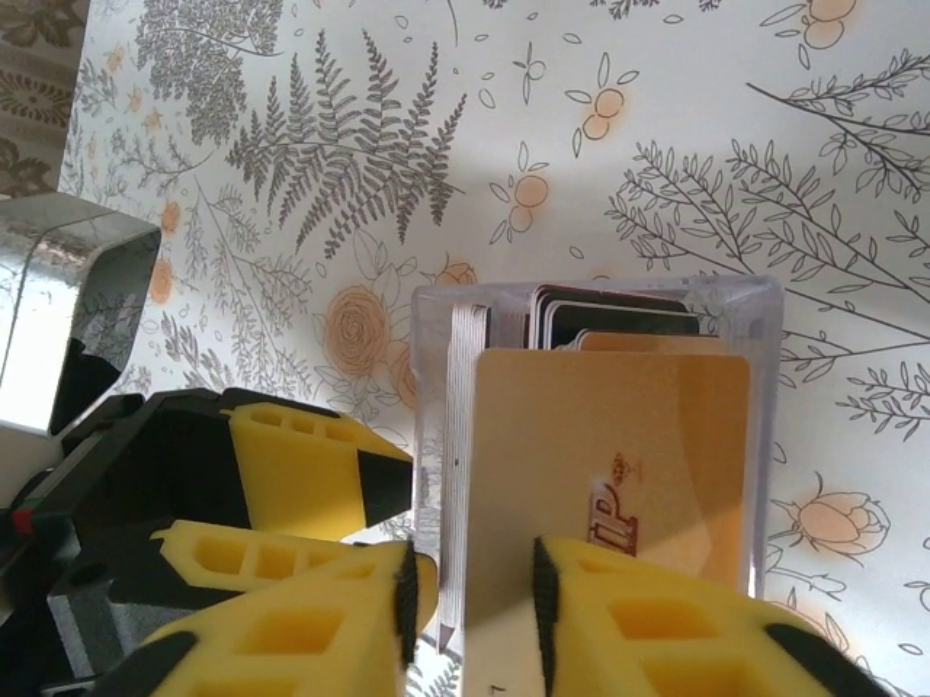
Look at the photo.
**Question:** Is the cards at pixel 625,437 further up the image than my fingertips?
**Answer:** Yep.

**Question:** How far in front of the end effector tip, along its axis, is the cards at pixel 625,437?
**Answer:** I'd say 14 millimeters.

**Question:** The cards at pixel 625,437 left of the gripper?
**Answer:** Nope

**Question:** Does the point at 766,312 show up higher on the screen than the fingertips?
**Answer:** Yep.

